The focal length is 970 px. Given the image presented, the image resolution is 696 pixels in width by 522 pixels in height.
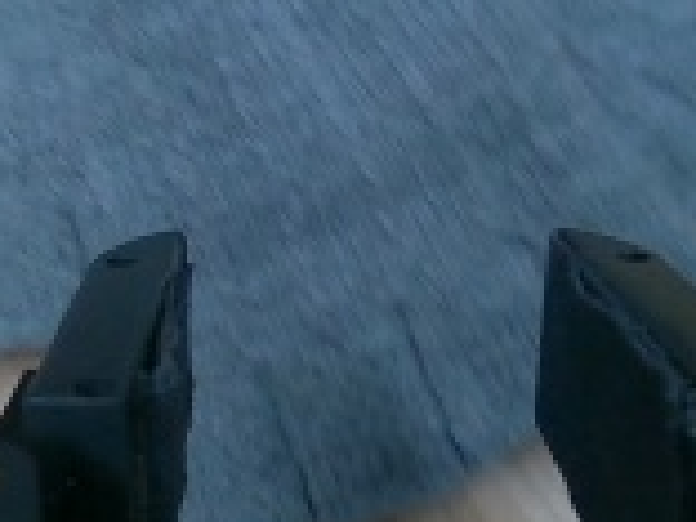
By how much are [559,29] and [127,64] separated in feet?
0.24

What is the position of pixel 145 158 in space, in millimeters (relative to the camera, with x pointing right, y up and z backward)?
(-34, 17, -160)

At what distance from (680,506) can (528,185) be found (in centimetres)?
8.9

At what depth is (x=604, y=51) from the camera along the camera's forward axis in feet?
0.54

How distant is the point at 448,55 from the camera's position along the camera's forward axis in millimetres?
163

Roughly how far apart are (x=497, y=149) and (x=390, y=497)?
0.06m

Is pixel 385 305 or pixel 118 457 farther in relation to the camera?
pixel 385 305

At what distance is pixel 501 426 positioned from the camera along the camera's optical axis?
0.482 ft

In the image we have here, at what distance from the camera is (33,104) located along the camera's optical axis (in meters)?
0.17

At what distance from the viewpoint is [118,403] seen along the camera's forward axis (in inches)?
2.76

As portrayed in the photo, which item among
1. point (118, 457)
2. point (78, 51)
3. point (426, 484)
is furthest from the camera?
point (78, 51)

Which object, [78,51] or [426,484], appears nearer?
[426,484]

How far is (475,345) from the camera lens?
14.9cm

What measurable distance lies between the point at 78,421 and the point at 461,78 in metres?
0.11

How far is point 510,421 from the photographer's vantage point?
14.7 centimetres

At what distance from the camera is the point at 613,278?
3.56 inches

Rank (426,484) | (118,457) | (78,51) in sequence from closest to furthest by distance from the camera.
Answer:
(118,457)
(426,484)
(78,51)

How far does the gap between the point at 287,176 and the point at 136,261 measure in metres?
0.06

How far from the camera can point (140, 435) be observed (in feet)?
0.24

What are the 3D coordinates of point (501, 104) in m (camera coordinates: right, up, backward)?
(0.025, 0.026, -0.161)

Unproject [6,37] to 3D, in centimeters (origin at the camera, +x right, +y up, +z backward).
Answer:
(-6.1, 4.0, -16.9)

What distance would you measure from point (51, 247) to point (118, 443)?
9.3cm

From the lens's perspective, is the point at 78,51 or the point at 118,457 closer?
the point at 118,457
